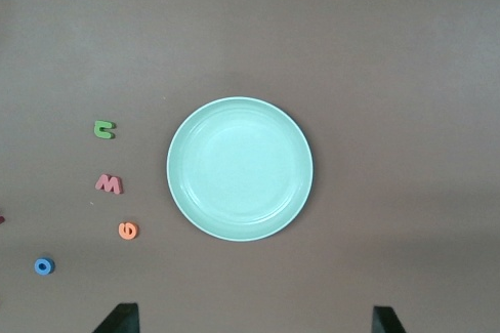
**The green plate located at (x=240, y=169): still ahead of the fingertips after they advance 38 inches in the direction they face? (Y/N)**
N

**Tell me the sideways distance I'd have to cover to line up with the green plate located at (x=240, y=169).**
left by 4.8 centimetres

